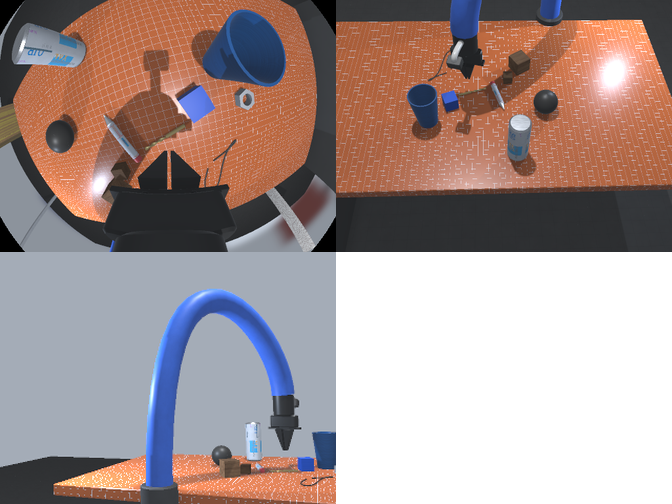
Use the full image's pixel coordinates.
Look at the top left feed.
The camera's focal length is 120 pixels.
tool tip to the cup at (247, 50) ... 17 centimetres.
gripper tip distance to the drill bit at (167, 136) ... 6 centimetres.
lateral correction for the ball at (59, 136) ... Left.
